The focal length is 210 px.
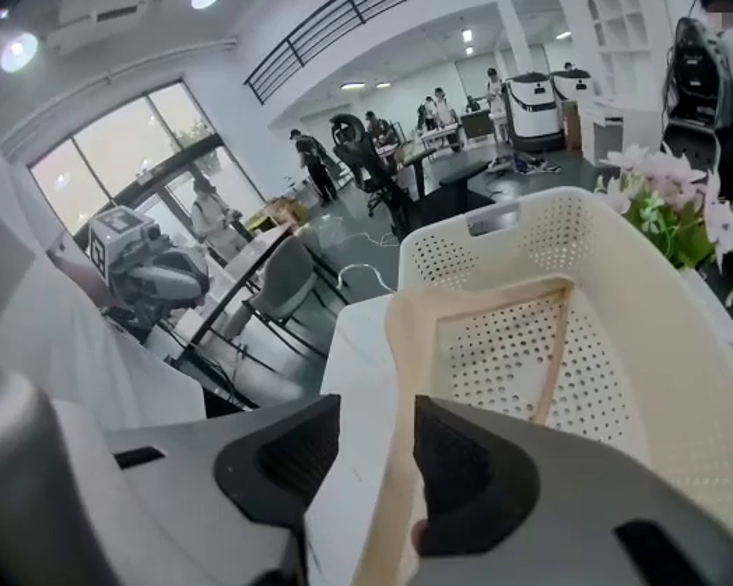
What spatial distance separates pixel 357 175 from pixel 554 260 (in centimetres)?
263.8

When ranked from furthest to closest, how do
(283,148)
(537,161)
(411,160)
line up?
(283,148) > (537,161) > (411,160)

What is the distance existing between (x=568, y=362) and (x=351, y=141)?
1053 mm

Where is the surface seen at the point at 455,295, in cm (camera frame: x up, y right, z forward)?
(-0.4, 13.8, 31.0)

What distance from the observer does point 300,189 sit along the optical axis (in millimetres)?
4658

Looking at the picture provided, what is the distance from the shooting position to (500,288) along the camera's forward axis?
0.968 ft

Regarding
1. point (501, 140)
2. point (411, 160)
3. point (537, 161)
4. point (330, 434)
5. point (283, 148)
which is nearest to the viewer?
point (330, 434)

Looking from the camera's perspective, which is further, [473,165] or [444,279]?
[473,165]

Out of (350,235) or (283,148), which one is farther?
(283,148)

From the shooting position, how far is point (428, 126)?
358.5 centimetres

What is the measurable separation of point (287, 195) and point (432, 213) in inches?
177.01

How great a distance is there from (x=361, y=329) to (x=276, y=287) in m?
0.80

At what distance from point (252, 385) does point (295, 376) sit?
0.51 metres

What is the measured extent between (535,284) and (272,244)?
142.4 centimetres

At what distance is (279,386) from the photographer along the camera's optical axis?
1461 millimetres

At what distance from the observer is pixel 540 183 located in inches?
63.54

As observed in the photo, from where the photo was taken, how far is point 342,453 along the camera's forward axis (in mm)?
263

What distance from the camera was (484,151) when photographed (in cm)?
289.0

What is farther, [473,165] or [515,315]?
[473,165]

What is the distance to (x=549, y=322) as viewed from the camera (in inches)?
9.10

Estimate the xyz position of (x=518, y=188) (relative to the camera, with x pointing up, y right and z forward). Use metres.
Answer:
(1.105, 1.563, 1.754)

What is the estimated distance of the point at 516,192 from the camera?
172.0 cm

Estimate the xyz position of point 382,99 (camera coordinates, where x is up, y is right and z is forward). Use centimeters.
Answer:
(433.2, 29.6, 374.7)
